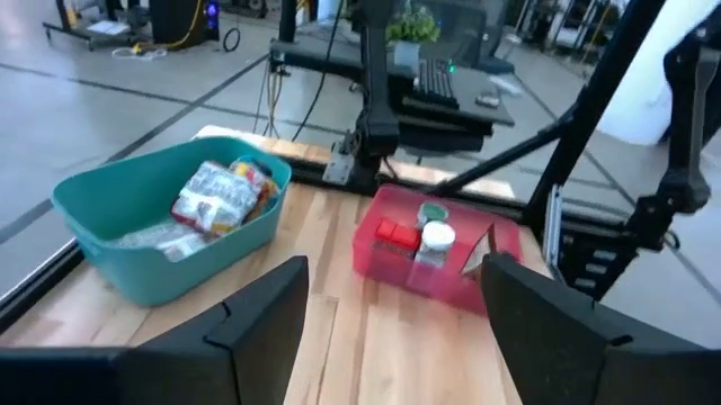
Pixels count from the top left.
Straight-line range from the fingertips to the red-lidded container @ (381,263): 43.9 centimetres.
